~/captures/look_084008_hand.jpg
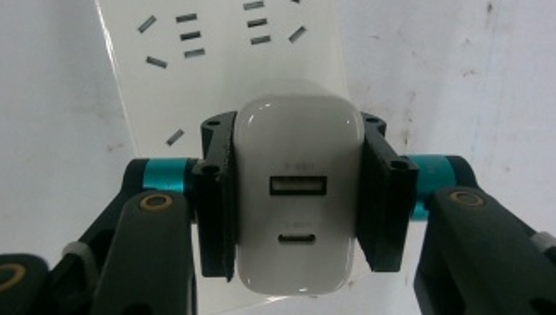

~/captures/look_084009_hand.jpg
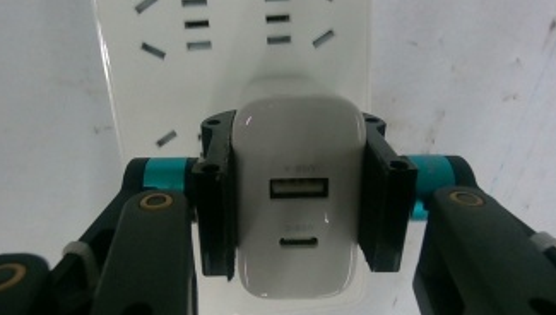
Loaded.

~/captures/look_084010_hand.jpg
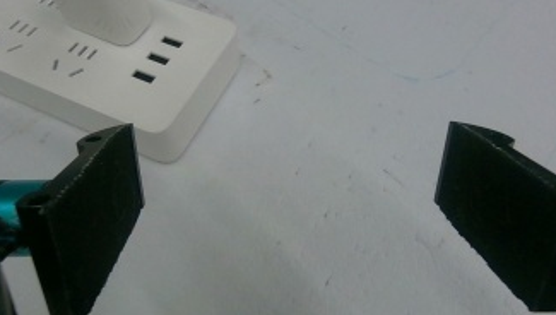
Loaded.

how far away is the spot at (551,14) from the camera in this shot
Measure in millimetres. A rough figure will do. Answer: 280 mm.
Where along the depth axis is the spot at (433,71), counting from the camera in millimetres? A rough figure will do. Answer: 245 mm.
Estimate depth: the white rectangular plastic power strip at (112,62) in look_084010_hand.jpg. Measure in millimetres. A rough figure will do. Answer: 195 mm.
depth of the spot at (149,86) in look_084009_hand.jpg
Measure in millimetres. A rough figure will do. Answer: 118 mm.
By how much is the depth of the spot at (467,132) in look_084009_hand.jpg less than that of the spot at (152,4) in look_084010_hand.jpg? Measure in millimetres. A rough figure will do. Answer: 49 mm.
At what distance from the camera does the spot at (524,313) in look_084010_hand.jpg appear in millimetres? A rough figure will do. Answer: 171 mm.
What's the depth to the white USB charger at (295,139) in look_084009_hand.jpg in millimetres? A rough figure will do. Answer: 85 mm.
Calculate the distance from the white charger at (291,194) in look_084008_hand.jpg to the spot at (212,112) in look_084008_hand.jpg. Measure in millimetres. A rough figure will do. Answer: 61 mm.
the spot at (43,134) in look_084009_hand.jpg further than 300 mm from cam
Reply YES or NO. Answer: NO.
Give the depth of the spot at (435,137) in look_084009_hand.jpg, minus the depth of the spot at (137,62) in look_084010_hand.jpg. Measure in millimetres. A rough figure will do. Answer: -27 mm.
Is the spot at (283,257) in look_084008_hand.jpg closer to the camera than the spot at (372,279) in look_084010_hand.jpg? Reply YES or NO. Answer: YES.
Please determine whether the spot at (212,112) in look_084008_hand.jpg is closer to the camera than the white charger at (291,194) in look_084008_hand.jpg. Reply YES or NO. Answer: NO.
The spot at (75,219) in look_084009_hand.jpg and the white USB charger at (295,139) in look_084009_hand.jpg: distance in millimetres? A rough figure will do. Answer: 121 mm.
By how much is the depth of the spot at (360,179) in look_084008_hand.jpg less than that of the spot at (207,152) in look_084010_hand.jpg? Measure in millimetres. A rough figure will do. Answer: 108 mm.
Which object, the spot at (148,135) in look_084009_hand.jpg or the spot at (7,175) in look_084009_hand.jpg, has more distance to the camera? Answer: The spot at (7,175) in look_084009_hand.jpg.
